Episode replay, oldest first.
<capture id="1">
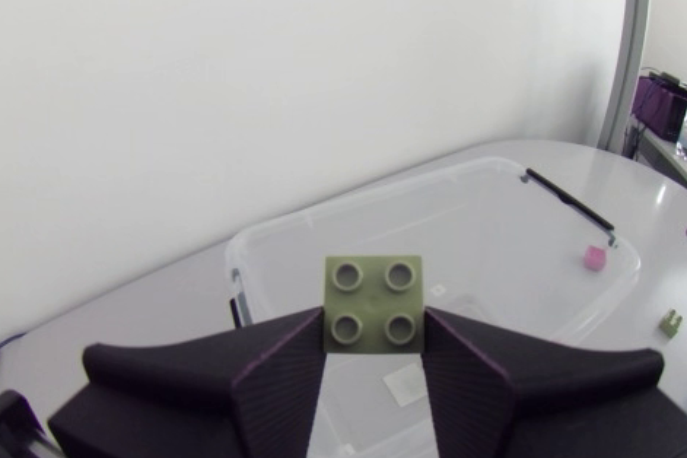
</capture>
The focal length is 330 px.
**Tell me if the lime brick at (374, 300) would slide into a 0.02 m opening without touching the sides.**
no

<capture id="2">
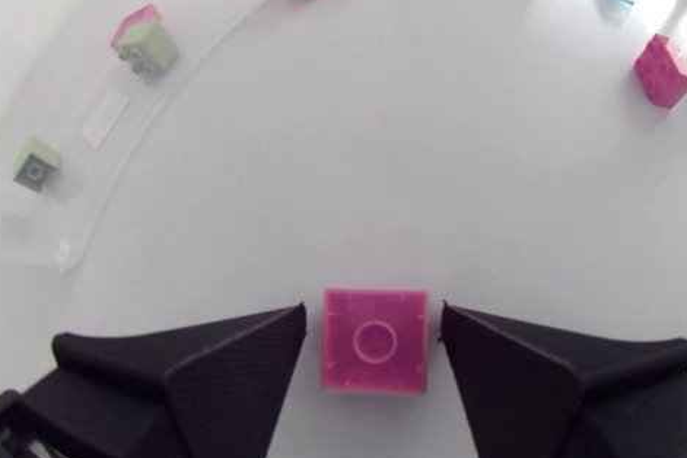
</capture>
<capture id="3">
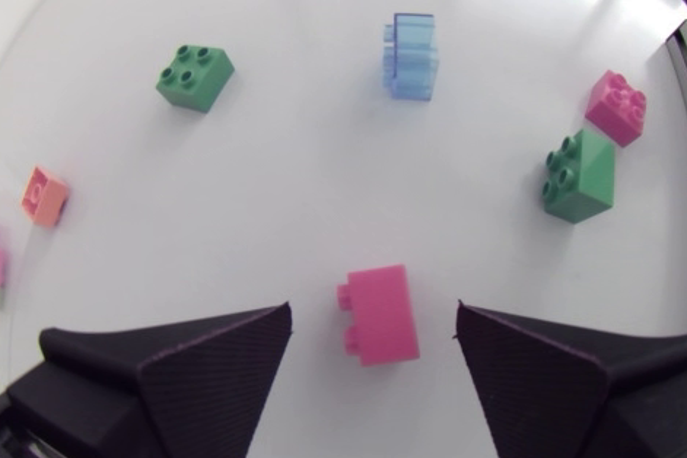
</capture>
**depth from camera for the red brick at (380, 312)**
about 0.103 m

